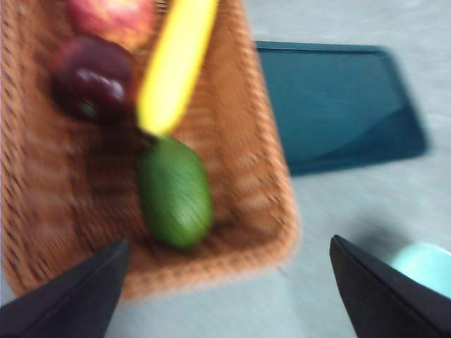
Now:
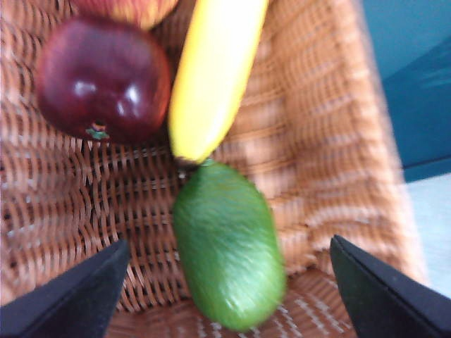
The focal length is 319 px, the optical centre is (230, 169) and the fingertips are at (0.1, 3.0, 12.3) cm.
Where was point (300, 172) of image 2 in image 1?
[224, 159]
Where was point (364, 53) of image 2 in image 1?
[260, 84]
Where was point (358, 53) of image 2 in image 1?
[256, 82]
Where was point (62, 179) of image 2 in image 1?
[53, 144]
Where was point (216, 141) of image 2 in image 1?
[170, 124]
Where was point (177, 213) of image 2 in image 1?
[140, 166]
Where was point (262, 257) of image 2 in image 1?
[198, 196]
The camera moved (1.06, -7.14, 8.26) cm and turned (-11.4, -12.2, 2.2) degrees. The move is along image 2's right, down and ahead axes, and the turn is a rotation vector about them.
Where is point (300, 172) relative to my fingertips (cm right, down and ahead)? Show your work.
Same point in image 1: (224, 159)
Lens distortion: small
Without the rotation = (224, 159) rotated by (11.4, 12.2, -2.2) degrees = (292, 92)
Parallax in y = 92 - 172 = -80 px
Pixels from centre = 92 - 169 = -77 px
Depth = (focal length * move down - pixels from centre * move ahead) / parallax = (319 * (-7.14) - (-77) * 8.26) / (-80) = (-2277.66 - (-636.02)) / (-80) = -1641.64 / (-80) = 20.5 cm
Right of the camera = (x - centre x) * depth / focal length = (300 - 230) * 20.5 / 319 = 4.5 cm
Down from the camera = (y - centre y) * depth / focal length = (172 - 169) * 20.5 / 319 = 0.2 cm
From the fingertips = (right, down, depth) - fingertips = (4.5, 0.2, 20.5) - (0.1, 3.0, 12.3) = (4.4, -2.8, 8.2) cm
If I closed now, would that point be between the fingertips? no
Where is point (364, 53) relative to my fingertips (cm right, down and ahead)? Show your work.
Same point in image 1: (260, 84)
Lens distortion: small
Without the rotation = (260, 84) rotated by (11.4, 12.2, -2.2) degrees = (332, 2)
Parallax in y = 2 - 53 = -51 px
Pixels from centre = 2 - 169 = -167 px
Depth = (focal length * move down - pixels from centre * move ahead) / parallax = (319 * (-7.14) - (-167) * 8.26) / (-51) = (-2277.66 - (-1379.42)) / (-51) = -898.24 / (-51) = 17.6 cm
Right of the camera = (x - centre x) * depth / focal length = (364 - 230) * 17.6 / 319 = 7.4 cm
Down from the camera = (y - centre y) * depth / focal length = (53 - 169) * 17.6 / 319 = -6.4 cm
From the fingertips = (right, down, depth) - fingertips = (7.4, -6.4, 17.6) - (0.1, 3.0, 12.3) = (7.3, -9.4, 5.3) cm
If I closed now, would that point be between the fingertips? no
